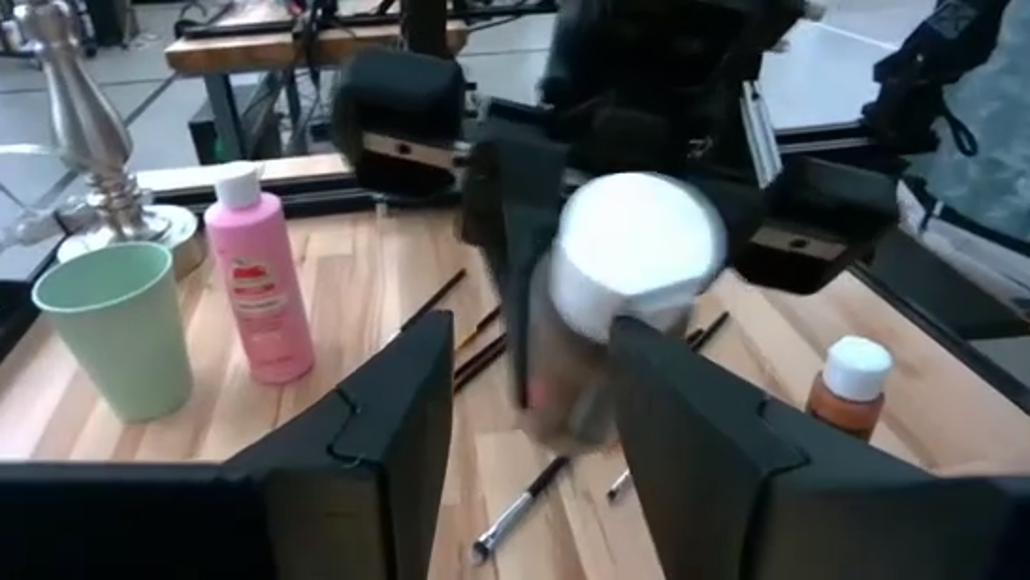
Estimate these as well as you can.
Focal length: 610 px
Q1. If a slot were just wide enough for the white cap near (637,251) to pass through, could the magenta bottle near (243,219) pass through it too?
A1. No.

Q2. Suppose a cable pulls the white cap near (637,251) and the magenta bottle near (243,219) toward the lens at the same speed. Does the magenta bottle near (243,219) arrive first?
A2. No.

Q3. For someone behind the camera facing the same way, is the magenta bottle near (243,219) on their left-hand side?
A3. Yes.

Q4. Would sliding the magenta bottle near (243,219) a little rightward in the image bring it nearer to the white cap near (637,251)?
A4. Yes.

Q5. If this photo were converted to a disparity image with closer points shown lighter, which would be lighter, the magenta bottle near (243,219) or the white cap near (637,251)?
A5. The white cap.

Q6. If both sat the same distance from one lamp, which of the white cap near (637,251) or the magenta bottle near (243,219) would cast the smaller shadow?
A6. The white cap.

